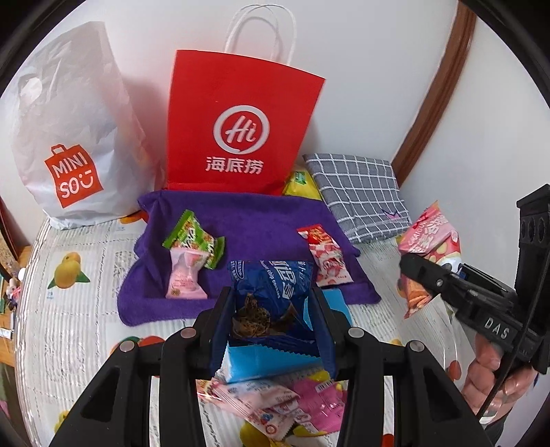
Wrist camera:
Operator: Of the blue chocolate chip cookie pack @ column 271, row 292 and the light blue box @ column 271, row 364, which one is farther from the camera?
Robot: the light blue box
Operator: What's the depth to the yellow pack @ column 299, row 182?
Robot: ~43.8 centimeters
Operator: Is it more than 20 centimeters from the camera to the green snack @ column 193, row 237?
Robot: yes
Operator: The purple towel @ column 240, row 220 vs the pink candy @ column 185, row 275, which is nearer the lens?
Robot: the pink candy
